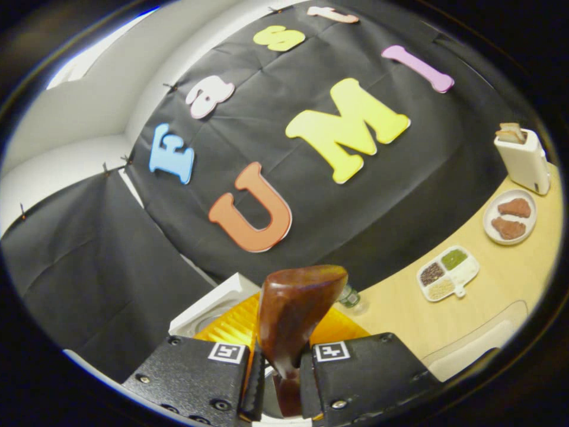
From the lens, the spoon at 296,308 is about 6 cm away.
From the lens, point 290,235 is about 68 cm away.
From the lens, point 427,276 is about 39 cm away.
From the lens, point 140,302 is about 64 cm away.
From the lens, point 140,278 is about 75 cm away.
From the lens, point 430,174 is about 49 cm away.
